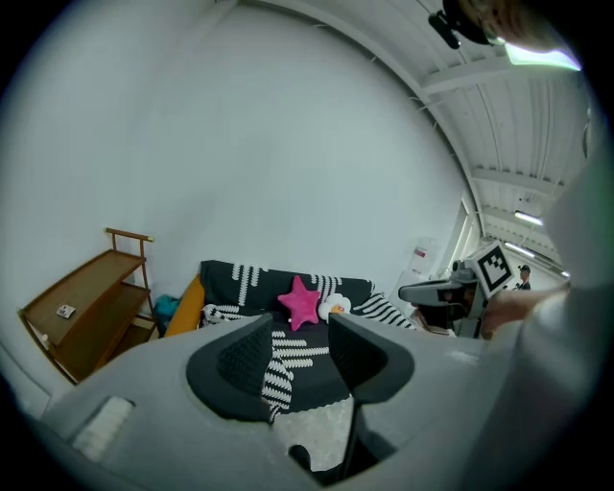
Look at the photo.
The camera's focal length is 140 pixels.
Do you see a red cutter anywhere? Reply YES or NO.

NO

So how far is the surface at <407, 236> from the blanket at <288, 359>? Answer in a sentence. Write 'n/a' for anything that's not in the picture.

The surface at <407, 236> and the blanket at <288, 359> sit about 1696 millimeters from each other.

